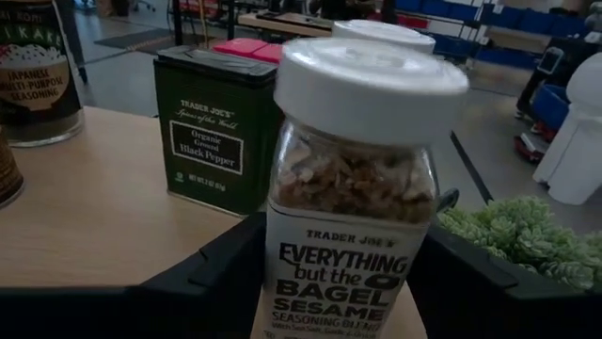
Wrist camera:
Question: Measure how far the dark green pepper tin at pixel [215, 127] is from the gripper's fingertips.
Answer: approx 8.2 centimetres

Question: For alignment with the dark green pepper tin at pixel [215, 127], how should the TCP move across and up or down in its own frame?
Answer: left: 5.5 centimetres / up: 2.1 centimetres

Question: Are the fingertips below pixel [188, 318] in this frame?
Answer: no

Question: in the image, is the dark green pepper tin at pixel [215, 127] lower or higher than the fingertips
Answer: higher

